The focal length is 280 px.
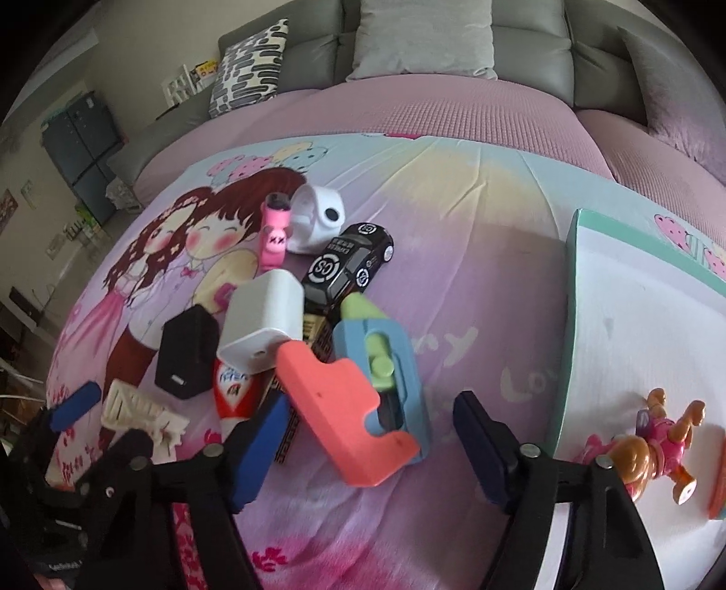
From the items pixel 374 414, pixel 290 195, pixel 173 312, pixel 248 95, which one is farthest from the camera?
pixel 248 95

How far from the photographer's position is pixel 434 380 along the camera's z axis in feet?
0.43

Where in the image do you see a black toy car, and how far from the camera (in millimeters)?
(351,263), 154 millimeters

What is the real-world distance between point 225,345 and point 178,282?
155 mm

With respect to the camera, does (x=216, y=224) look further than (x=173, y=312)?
Yes

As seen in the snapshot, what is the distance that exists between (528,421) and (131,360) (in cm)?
29.8

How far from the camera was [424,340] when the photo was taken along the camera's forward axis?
14.4 centimetres

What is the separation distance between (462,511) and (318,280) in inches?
5.39

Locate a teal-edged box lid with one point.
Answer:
[635,327]

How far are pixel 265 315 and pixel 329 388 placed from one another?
0.141ft

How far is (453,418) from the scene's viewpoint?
10.9 centimetres

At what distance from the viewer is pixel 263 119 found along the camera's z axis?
1.690ft

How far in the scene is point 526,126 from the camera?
0.28m

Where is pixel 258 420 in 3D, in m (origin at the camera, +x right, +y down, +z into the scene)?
(-0.037, 0.034, 0.086)

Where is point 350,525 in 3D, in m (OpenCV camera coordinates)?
(-0.008, 0.093, 0.101)

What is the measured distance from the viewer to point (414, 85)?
0.42m

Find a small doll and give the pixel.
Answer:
(654, 435)

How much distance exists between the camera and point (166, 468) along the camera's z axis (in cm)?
6.2

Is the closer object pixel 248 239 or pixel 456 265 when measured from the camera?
pixel 456 265

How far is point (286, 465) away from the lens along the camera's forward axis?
4.81 inches
